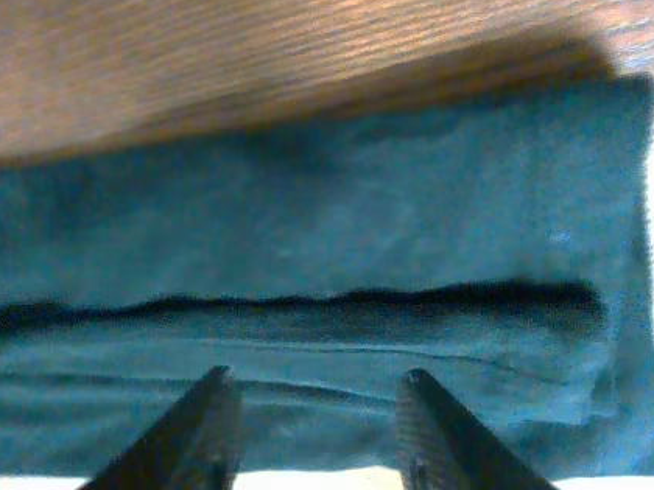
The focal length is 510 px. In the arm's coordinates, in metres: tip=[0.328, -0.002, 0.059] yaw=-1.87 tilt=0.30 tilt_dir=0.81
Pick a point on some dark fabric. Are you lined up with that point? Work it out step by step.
Dark fabric: at (323, 254)
Spot straight below the gripper: (377, 257)
Gap right in the image: about -0.017 m
Gap up in the image: about -0.001 m
Image right, in the arm's axes = (cos(yaw), sin(yaw)) = (cos(-1.87), sin(-1.87)) = (-0.295, -0.956)
Image up, in the arm's axes = (-sin(yaw), cos(yaw)) = (0.956, -0.295)
Move = gap right * image right + gap up * image up = -0.017 * (-0.295, -0.956) + (-0.001) * (0.956, -0.295) = (0.004, 0.017) m
New position = tip + move = (0.328, -0.002) + (0.004, 0.017) = (0.332, 0.015) m
Length of the move = sqrt(0.004^2 + 0.017^2) = 0.017 m
Lined up (within 0.02 m)? 0.017 < 0.02, so yes
